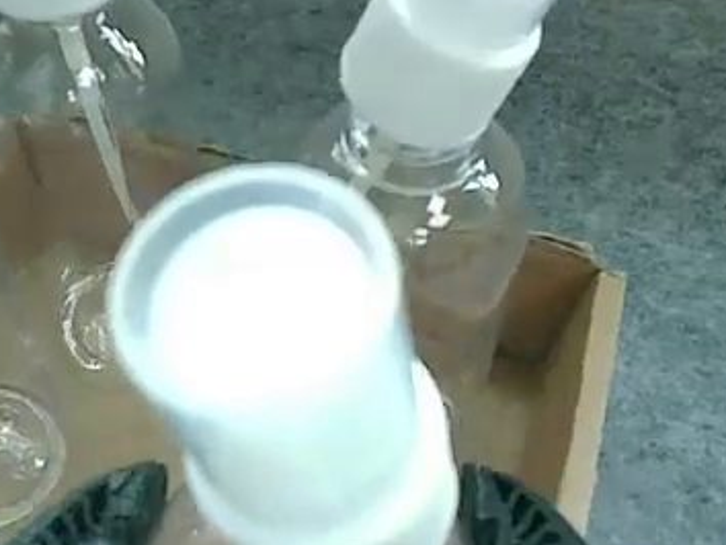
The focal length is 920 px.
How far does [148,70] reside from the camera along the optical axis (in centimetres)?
16.5

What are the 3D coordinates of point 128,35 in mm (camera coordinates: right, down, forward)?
(-41, -41, 160)

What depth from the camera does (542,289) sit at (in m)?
0.21

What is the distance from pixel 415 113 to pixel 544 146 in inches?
6.45

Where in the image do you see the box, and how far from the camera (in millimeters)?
(591, 359), 184 millimeters

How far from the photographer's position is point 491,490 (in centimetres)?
11.4

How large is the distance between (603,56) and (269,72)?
0.11 meters

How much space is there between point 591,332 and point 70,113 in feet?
0.36

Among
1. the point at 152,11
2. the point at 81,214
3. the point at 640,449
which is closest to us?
the point at 152,11

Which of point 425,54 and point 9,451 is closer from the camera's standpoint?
point 425,54

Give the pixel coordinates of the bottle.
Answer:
(263, 351)

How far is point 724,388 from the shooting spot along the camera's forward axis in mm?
232

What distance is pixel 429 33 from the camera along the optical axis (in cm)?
11.8

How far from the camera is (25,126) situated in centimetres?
16.5

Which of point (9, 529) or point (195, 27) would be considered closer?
point (9, 529)

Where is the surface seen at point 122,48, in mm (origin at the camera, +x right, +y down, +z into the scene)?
(-42, -39, 160)

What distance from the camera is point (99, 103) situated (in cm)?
16.3

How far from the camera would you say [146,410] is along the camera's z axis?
8.44 inches

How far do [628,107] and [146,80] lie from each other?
178 millimetres
